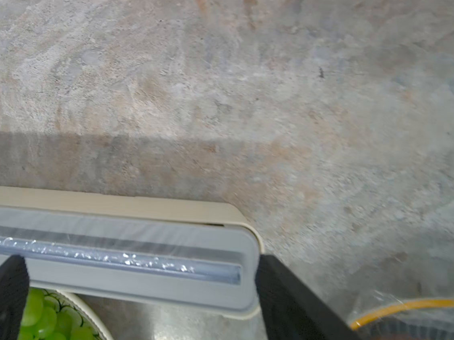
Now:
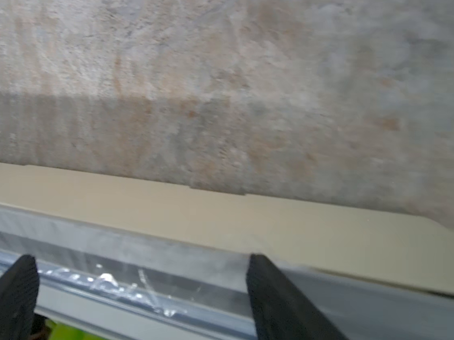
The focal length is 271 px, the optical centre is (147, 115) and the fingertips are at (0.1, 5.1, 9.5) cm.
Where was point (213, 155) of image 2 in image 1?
[119, 171]
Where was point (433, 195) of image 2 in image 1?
[234, 189]
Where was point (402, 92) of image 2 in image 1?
[215, 131]
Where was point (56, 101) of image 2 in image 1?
[12, 136]
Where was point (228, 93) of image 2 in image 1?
[128, 131]
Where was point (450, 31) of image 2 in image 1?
[233, 100]
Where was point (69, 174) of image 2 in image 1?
[18, 189]
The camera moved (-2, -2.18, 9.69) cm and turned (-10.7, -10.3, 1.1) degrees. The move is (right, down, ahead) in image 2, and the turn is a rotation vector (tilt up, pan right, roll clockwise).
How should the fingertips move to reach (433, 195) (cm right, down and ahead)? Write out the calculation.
Same point in image 1: (234, 189)
Lens distortion: small
Without the rotation = (234, 189) rotated by (10.7, 10.3, -1.1) degrees = (289, 138)
Parallax in x = 289 - 433 = -144 px
Pixels from centre = 289 - 147 = 142 px
Depth = (focal length * move right - pixels from centre * move ahead) / parallax = (271 * (-2) - 142 * 9.69) / (-144) = (-542 - 1375.98) / (-144) = -1917.98 / (-144) = 13.3 cm
Right of the camera ≈ 14.1 cm
Down from the camera ≈ 3.7 cm
Offset = (right, down, depth) - fingertips = (14.1, 3.7, 13.3) - (0.1, 5.1, 9.5) = (14.0, -1.4, 3.8) cm
Between the fingers? no
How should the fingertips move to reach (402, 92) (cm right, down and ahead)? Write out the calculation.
Same point in image 1: (215, 131)
Lens distortion: small
Without the rotation = (215, 131) rotated by (10.7, 10.3, -1.1) degrees = (271, 78)
Parallax in x = 271 - 402 = -131 px
Pixels from centre = 271 - 147 = 124 px
Depth = (focal length * move right - pixels from centre * move ahead) / parallax = (271 * (-2) - 124 * 9.69) / (-131) = (-542 - 1201.56) / (-131) = -1743.56 / (-131) = 13.3 cm
Right of the camera = (x - centre x) * depth / focal length = (402 - 147) * 13.3 / 271 = 12.5 cm
Down from the camera = (y - centre y) * depth / focal length = (92 - 115) * 13.3 / 271 = -1.1 cm
Offset = (right, down, depth) - fingertips = (12.5, -1.1, 13.3) - (0.1, 5.1, 9.5) = (12.4, -6.2, 3.8) cm
Between the fingers? no
